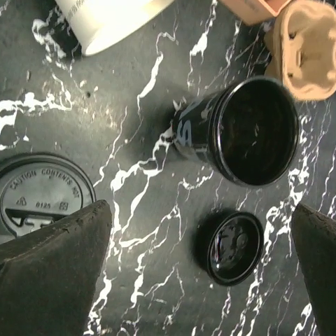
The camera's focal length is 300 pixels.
- How far are you from the carrier seen at (327,49)? Measure from the fingertips.
- ~31 cm.
- How far are you from the small lid seen at (232,246)? Measure from the fingertips.
- ~24 cm.
- How far are you from the larger lid seen at (29,196)? Measure from the fingertips.
- ~16 cm.
